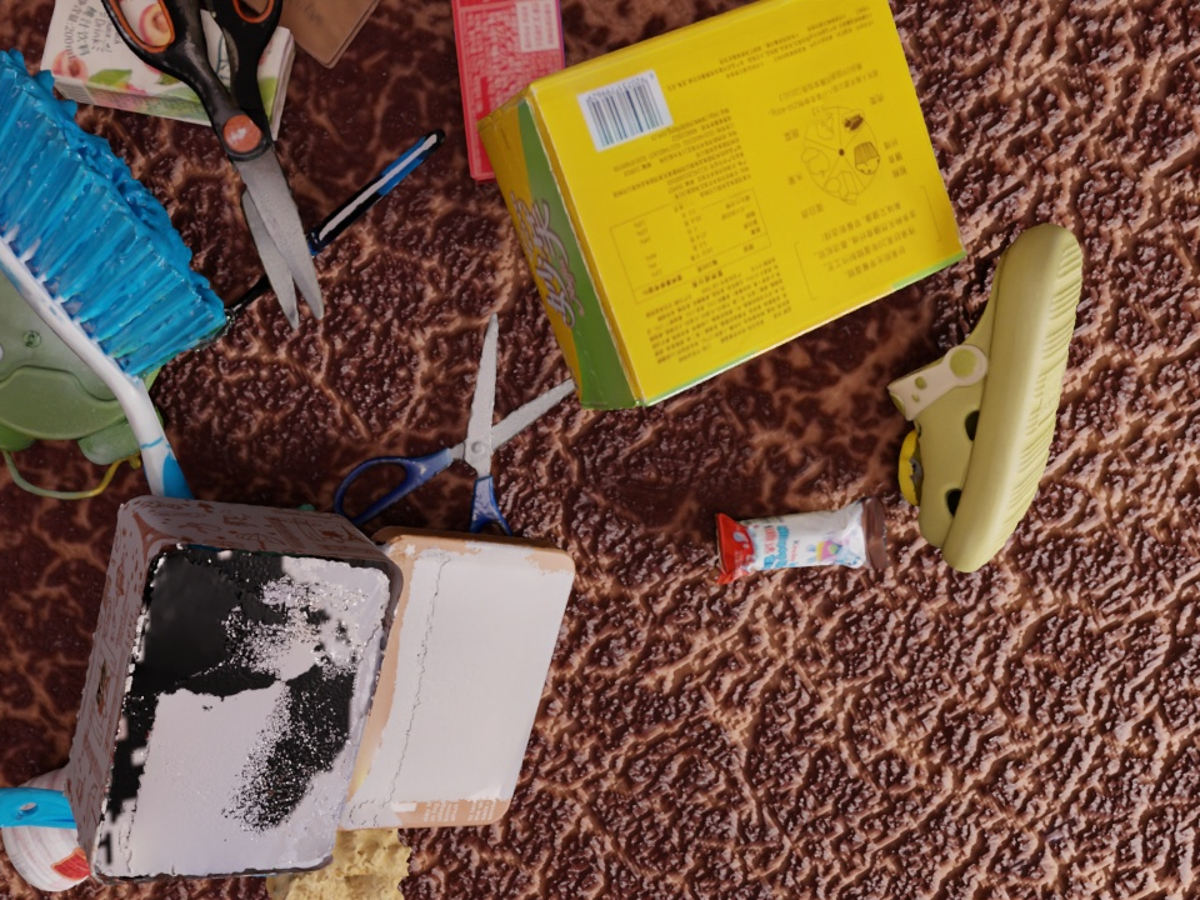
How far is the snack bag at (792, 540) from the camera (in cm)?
66.2
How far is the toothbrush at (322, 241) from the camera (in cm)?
64.3
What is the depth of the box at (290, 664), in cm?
61.0
